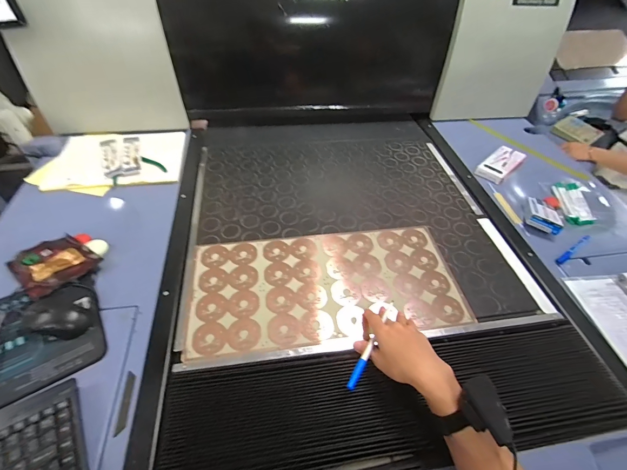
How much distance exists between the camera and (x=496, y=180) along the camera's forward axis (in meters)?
0.853

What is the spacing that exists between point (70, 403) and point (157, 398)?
0.110m

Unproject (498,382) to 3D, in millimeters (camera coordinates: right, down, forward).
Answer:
(305, 243, 521)

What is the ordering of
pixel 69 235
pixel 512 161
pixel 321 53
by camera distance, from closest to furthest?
1. pixel 69 235
2. pixel 512 161
3. pixel 321 53

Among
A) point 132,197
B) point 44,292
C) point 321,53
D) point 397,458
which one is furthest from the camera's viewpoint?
point 321,53

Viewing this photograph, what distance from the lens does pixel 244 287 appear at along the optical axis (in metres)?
0.602

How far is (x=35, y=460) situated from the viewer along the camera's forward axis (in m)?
0.395

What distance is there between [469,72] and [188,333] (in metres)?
1.250

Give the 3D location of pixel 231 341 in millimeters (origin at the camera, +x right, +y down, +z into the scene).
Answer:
(-139, 180, 535)

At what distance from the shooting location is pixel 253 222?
71.5 centimetres

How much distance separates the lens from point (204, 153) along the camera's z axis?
884 millimetres

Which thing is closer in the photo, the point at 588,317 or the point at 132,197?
the point at 588,317

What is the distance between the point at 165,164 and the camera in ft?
2.716

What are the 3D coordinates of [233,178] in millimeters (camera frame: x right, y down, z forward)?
(-209, -149, 825)

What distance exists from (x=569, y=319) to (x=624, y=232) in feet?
1.181

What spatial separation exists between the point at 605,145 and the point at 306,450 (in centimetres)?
162.6

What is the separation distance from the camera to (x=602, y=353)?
1.807ft

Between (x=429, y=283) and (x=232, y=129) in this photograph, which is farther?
(x=232, y=129)

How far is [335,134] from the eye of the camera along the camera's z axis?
38.36 inches

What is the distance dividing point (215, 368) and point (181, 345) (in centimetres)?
7.4

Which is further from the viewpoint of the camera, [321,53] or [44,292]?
[321,53]

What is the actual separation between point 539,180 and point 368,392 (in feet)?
2.620

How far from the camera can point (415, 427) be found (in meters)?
0.454
